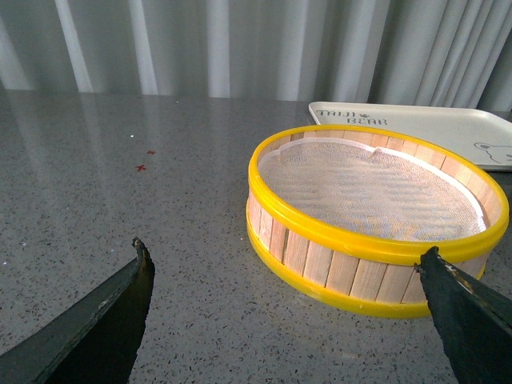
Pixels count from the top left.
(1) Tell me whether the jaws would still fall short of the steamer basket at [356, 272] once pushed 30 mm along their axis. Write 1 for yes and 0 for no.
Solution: 1
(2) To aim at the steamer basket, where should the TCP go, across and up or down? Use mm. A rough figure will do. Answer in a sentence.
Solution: Translate 59 mm right and 82 mm down.
